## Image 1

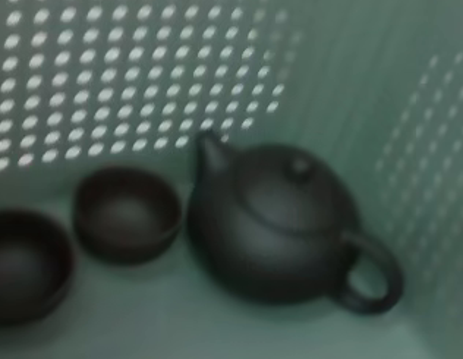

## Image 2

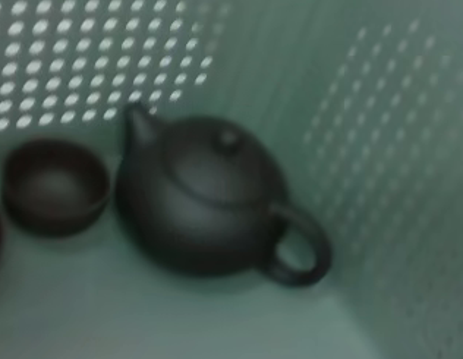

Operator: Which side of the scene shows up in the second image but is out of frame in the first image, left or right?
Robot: right
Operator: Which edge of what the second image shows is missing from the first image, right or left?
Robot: right
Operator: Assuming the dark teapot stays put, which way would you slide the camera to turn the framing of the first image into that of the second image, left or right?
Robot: right
